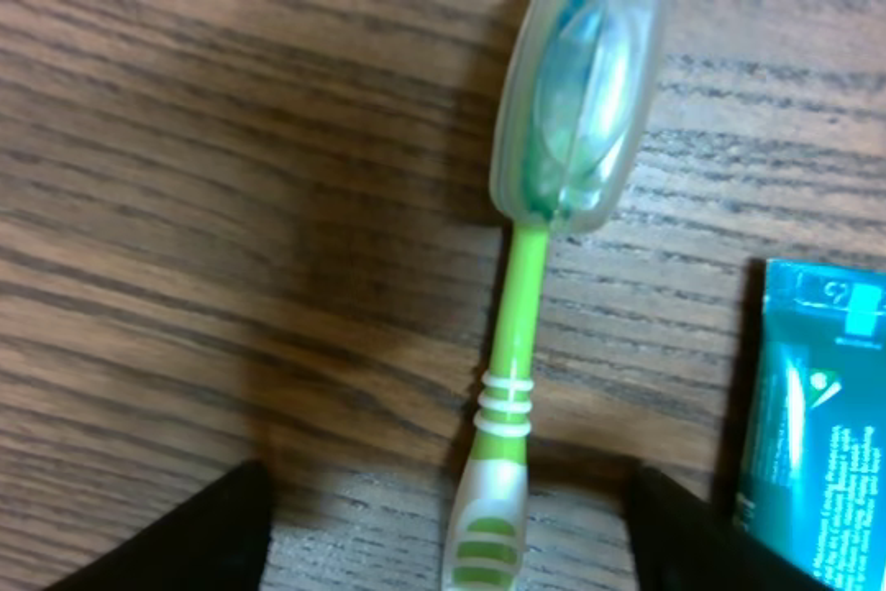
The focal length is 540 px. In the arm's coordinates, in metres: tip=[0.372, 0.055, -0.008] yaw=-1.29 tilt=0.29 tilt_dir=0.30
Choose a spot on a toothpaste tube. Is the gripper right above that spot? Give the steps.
Toothpaste tube: at (862, 325)
Spot straight below the gripper: (448, 485)
Error right in the image: about 0.066 m
Error up in the image: about 0.032 m
Image right, in the arm's axes = (cos(yaw), sin(yaw)) = (cos(-1.29), sin(-1.29)) = (0.277, -0.961)
Image up, in the arm's axes = (-sin(yaw), cos(yaw)) = (0.961, 0.277)
Move = error right * image right + error up * image up = 0.066 * (0.277, -0.961) + 0.032 * (0.961, 0.277) = (0.049, -0.055) m
New position = tip + move = (0.372, 0.055) + (0.049, -0.055) = (0.421, 0.000) m
Distance to move = sqrt(0.049^2 + (-0.055)^2) = 0.074 m
Lined up (within 0.02 m)? 0.074 >= 0.02, so no
